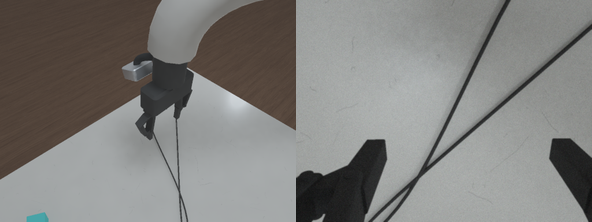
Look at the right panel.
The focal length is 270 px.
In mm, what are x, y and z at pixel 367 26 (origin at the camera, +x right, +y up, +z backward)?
(-60, 66, -213)

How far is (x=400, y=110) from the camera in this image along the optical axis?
24.0 centimetres

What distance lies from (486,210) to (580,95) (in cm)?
14.6

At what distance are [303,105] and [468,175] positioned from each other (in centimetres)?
16.4

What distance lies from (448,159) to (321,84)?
0.427ft

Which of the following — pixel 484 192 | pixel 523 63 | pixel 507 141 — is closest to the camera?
pixel 523 63

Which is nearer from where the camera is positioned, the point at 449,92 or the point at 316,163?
the point at 449,92

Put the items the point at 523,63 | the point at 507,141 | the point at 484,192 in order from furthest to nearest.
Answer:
the point at 484,192
the point at 507,141
the point at 523,63

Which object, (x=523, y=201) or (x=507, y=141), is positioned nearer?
(x=507, y=141)

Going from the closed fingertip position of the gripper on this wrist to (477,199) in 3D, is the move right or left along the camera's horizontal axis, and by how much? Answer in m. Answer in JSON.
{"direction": "right", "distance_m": 0.023}

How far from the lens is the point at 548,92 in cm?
23.8

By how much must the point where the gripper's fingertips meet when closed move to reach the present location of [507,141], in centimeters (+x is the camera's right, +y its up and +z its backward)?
(4.9, -1.1, -13.1)

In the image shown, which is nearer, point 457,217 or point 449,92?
point 449,92

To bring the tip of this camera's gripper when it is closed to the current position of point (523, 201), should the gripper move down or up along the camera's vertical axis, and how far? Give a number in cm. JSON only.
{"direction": "down", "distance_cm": 7.6}

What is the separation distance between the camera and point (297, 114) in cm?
23.8

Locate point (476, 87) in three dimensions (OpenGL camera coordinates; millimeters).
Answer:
(28, 21, -234)

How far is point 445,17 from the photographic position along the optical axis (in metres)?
0.213

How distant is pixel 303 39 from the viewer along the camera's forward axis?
0.215 meters

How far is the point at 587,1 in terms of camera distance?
0.212 meters

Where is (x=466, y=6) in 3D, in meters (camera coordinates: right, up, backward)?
(0.018, 0.081, -0.211)

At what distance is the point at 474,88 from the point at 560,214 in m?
0.170

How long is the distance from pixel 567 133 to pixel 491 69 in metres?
0.097

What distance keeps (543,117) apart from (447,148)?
0.092 m

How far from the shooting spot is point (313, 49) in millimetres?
218

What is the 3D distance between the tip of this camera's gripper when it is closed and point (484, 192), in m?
0.168

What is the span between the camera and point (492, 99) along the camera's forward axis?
239 millimetres

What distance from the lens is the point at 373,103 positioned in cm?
23.6
